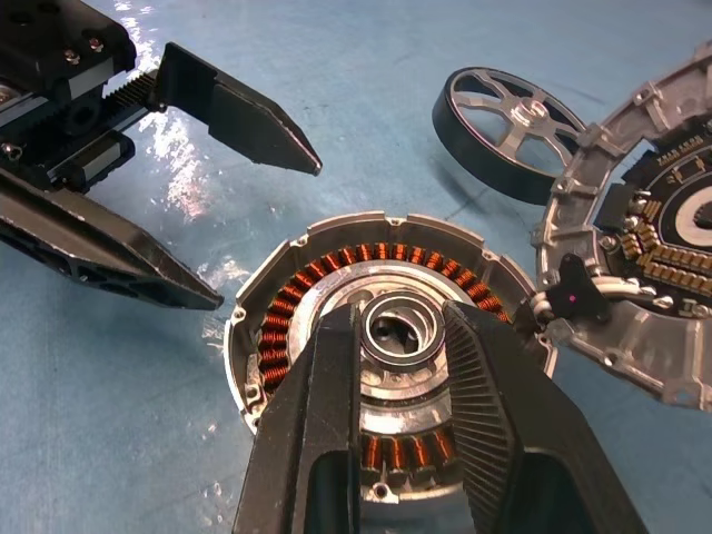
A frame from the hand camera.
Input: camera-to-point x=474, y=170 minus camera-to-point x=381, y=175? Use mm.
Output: Approximately -32 millimetres.
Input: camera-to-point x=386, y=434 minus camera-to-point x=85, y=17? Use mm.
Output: Approximately -25 millimetres.
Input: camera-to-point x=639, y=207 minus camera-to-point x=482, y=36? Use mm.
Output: Approximately -233 millimetres.
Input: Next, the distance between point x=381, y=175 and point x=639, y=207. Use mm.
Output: Approximately 133 millimetres.
